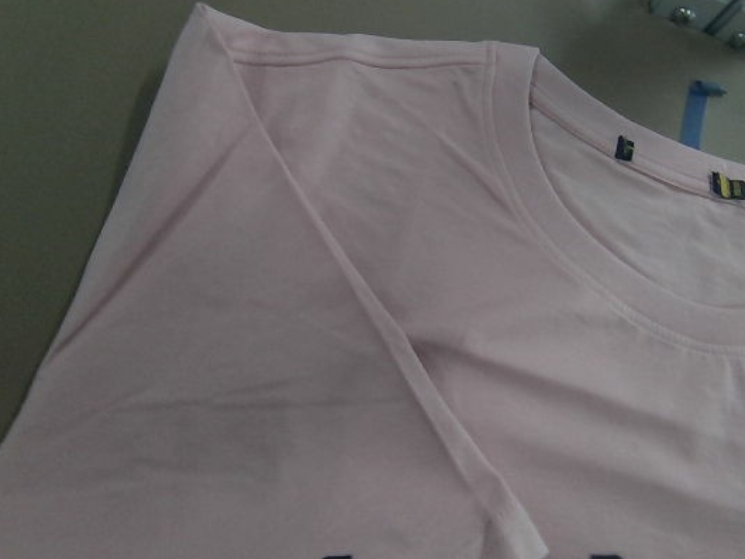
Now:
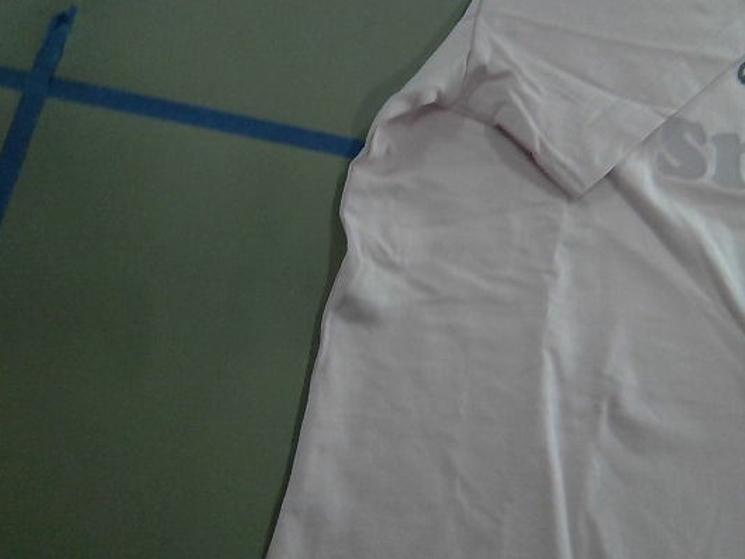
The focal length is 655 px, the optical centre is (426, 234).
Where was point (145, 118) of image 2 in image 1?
out of view
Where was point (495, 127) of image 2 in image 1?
out of view
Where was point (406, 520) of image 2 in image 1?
out of view
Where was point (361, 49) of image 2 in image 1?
out of view
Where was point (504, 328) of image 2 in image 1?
out of view
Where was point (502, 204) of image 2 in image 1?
out of view
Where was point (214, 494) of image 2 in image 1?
out of view
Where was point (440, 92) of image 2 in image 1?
out of view
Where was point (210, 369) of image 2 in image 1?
out of view
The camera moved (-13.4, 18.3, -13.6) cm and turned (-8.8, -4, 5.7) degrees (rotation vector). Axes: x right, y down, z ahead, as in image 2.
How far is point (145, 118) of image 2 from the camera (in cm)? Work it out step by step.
In image 1: out of view, so can't triangulate
Depth by eye ≈ 29.2 cm
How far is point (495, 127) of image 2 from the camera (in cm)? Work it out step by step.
In image 1: out of view, so can't triangulate
Depth by eye ≈ 31.6 cm
